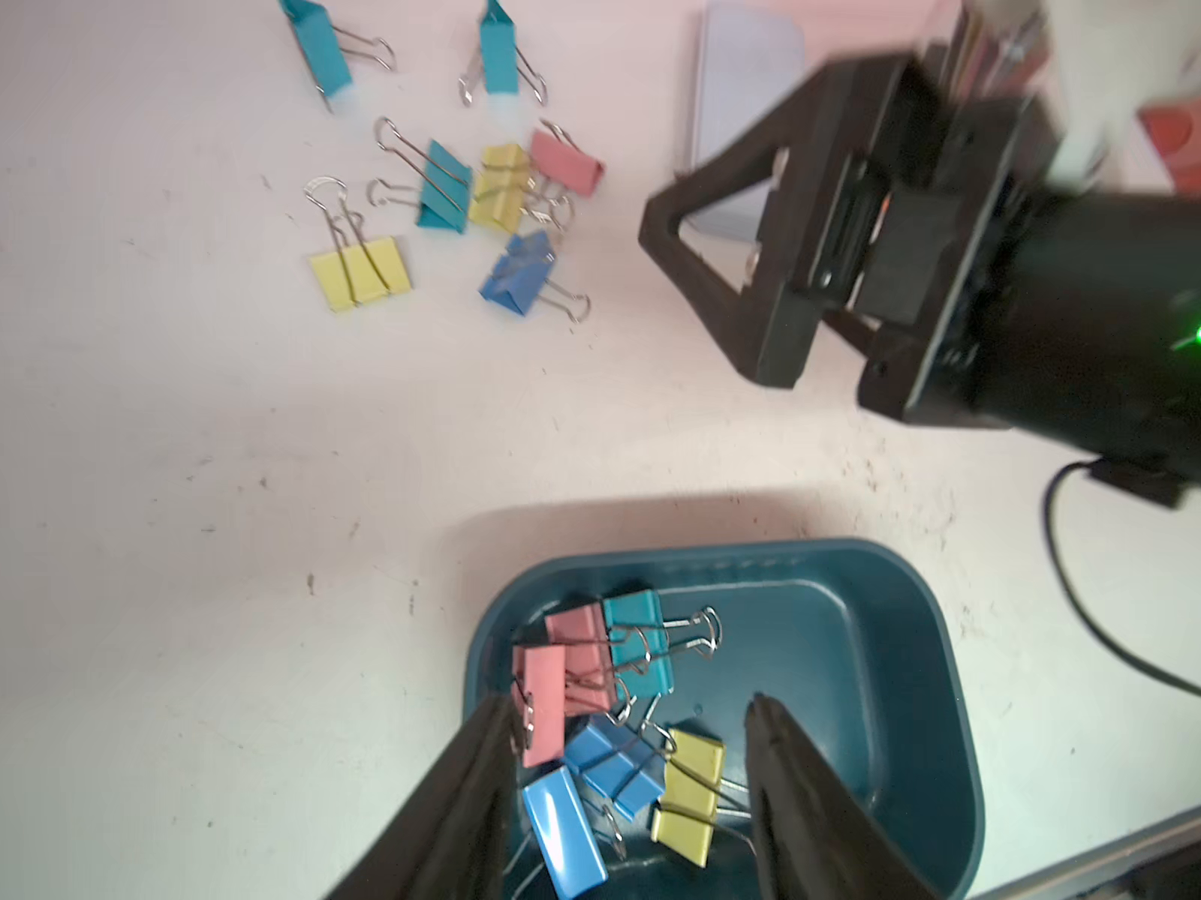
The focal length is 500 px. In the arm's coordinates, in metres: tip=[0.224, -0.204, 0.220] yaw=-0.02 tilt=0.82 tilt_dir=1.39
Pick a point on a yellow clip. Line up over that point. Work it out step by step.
Yellow clip: at (381, 248)
Where the gripper would land: (567, 664)
Gap right in the image ≈ -0.126 m
Gap up in the image ≈ 0.232 m
Image right, in the arm's axes = (cos(yaw), sin(yaw)) = (cos(-0.02), sin(-0.02)) = (1.000, -0.020)
Image up, in the arm's axes = (-sin(yaw), cos(yaw)) = (0.020, 1.000)
Move = gap right × image right + gap up × image up = -0.126 × (1.000, -0.020) + 0.232 × (0.020, 1.000) = (-0.121, 0.235) m
New position = tip + move = (0.224, -0.204) + (-0.121, 0.235) = (0.103, 0.031) m
Distance to move = √((-0.121)² + 0.235²) = 0.264 m
Lined up before the move (within 0.02 m)? 0.264 ≥ 0.02, so no
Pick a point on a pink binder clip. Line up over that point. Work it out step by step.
Pink binder clip: at (561, 160)
Where the gripper would land: (567, 664)
Gap right in the image ≈ -0.015 m
Gap up in the image ≈ 0.319 m
Image right, in the arm's axes = (cos(yaw), sin(yaw)) = (cos(-0.02), sin(-0.02)) = (1.000, -0.020)
Image up, in the arm's axes = (-sin(yaw), cos(yaw)) = (0.020, 1.000)
Move = gap right × image right + gap up × image up = -0.015 × (1.000, -0.020) + 0.319 × (0.020, 1.000) = (-0.009, 0.319) m
New position = tip + move = (0.224, -0.204) + (-0.009, 0.319) = (0.215, 0.115) m
Distance to move = √((-0.009)² + 0.319²) = 0.319 m
Lined up before the move (within 0.02 m)? 0.319 ≥ 0.02, so no
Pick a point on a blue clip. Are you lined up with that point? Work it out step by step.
Blue clip: at (552, 798)
Where the gripper would land: (567, 664)
Gap right in the image ≈ -0.006 m
Gap up in the image ≈ -0.056 m
Image right, in the arm's axes = (cos(yaw), sin(yaw)) = (cos(-0.02), sin(-0.02)) = (1.000, -0.020)
Image up, in the arm's axes = (-sin(yaw), cos(yaw)) = (0.020, 1.000)
Move = gap right × image right + gap up × image up = -0.006 × (1.000, -0.020) + (-0.056) × (0.020, 1.000) = (-0.007, -0.056) m
New position = tip + move = (0.224, -0.204) + (-0.007, -0.056) = (0.217, -0.260) m
Distance to move = √((-0.007)² + (-0.056)²) = 0.056 m
Lined up (within 0.02 m)? 0.056 ≥ 0.02, so no
